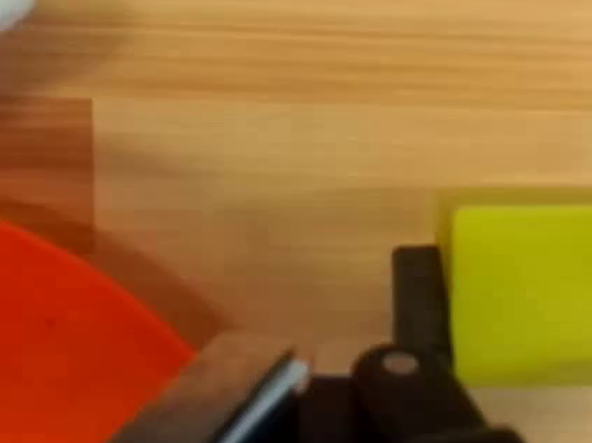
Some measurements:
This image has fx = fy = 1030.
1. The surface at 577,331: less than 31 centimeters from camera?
yes
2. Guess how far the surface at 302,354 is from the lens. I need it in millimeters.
214
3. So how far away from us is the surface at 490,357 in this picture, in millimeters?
148
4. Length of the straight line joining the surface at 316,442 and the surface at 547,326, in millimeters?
45
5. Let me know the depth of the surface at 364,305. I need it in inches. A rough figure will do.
8
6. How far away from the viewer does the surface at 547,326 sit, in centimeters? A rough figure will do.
15
